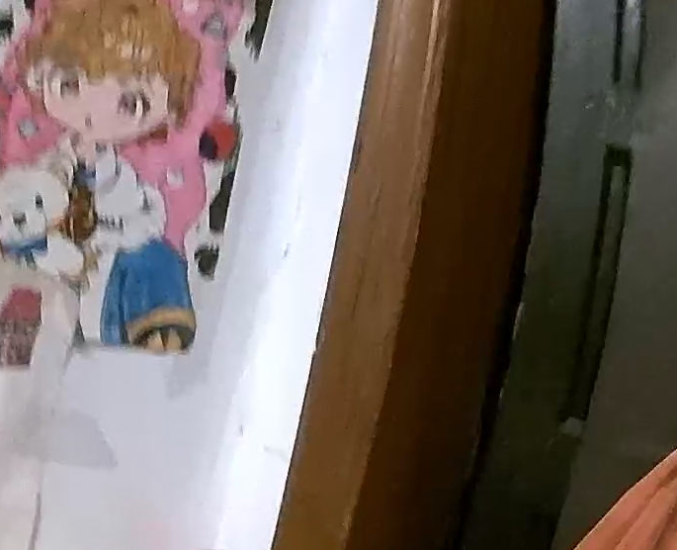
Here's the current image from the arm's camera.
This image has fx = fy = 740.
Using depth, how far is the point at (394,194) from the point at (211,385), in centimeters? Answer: Around 23.9 cm.
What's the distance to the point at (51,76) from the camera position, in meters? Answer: Its depth is about 0.496 m.
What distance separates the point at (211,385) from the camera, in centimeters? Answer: I'd estimate 66.2 cm.
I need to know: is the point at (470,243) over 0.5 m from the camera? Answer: yes
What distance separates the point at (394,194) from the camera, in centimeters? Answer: The depth is 65.1 cm.
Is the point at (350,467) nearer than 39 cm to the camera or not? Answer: no
